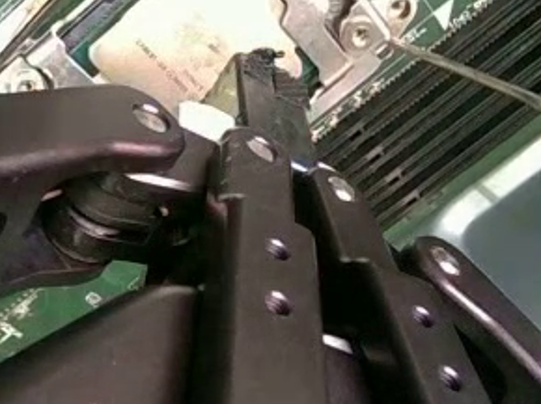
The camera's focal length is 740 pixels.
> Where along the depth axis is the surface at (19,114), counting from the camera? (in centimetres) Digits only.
9.7
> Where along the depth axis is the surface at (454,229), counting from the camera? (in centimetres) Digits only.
22.8
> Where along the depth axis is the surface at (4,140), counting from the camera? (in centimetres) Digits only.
9.1
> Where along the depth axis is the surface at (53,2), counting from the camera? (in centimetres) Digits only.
16.7
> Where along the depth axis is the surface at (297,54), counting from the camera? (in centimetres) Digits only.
18.5
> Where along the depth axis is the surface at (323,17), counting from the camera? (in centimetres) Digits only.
18.0
